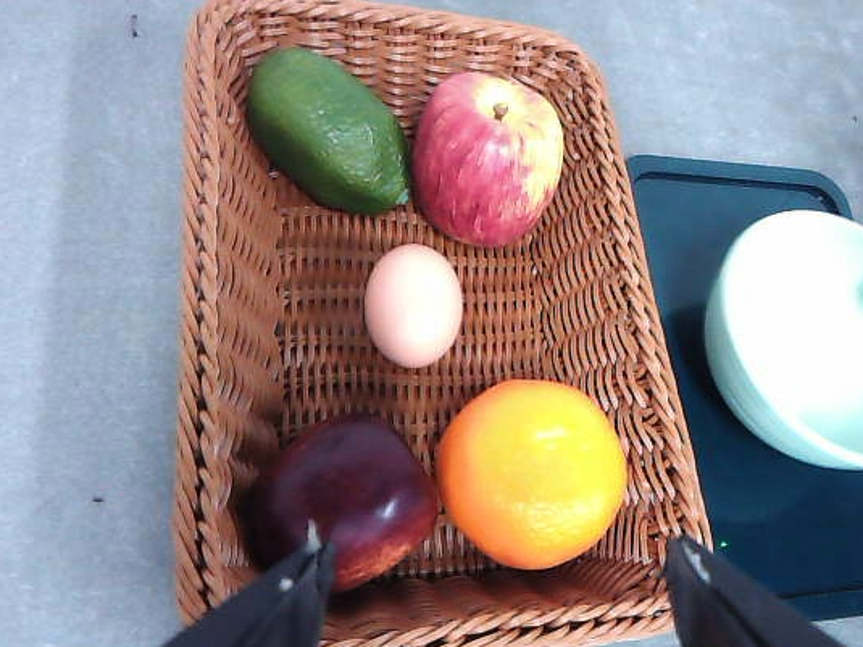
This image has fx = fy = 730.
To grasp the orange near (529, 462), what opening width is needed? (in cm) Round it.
~7 centimeters
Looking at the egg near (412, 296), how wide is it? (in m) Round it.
~0.04 meters
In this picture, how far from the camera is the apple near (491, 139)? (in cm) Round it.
~32 centimeters
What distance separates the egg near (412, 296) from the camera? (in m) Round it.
~0.31 meters
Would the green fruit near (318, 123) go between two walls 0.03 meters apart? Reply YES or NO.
NO
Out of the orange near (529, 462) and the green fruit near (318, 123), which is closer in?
the orange
